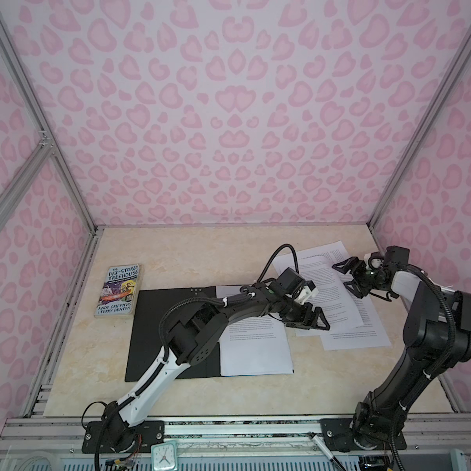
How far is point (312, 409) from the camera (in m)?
0.798
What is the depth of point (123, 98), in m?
0.883
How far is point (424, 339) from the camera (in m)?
0.520
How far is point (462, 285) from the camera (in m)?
0.840
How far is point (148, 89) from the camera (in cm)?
86.8
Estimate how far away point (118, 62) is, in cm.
81.3
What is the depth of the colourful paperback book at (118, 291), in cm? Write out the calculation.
Edges: (99, 291), (137, 291)
Actual size ~ 13.6 cm
Size in pixels = 137 - 99 = 38 px
Focal length ~ 290 px
Distance from the camera = focal length * actual size / size in pixels = 290 * 13.6 / 38 = 103.8 cm
